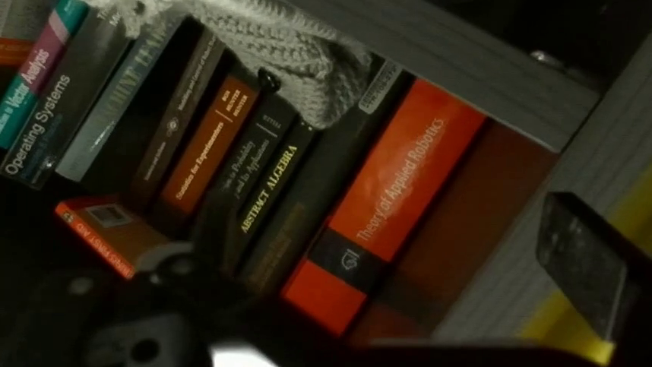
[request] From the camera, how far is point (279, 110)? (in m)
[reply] 0.403 m.
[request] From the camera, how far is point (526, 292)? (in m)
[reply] 0.211 m.
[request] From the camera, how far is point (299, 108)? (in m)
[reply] 0.341 m.
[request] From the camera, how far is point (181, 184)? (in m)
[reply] 0.435 m.
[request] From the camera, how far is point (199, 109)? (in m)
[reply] 0.424 m.
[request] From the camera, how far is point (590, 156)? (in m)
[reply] 0.193 m.
